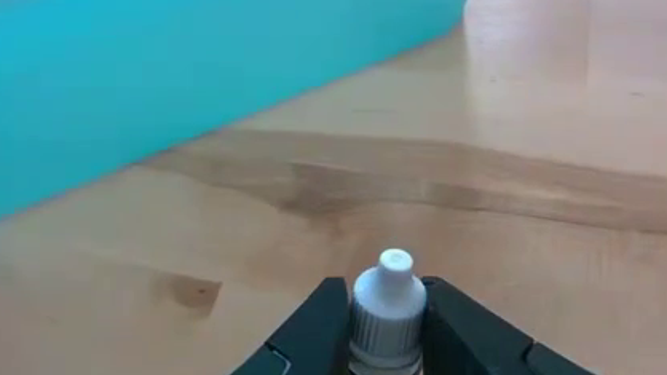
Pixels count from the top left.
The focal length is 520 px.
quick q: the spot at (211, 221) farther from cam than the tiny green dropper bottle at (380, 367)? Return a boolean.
true
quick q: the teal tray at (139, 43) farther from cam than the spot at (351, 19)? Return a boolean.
false
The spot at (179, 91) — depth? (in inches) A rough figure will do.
6 in
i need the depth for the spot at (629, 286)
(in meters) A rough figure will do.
0.13 m
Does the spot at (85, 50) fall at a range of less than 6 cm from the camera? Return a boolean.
false
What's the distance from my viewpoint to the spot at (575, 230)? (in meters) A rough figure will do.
0.14 m
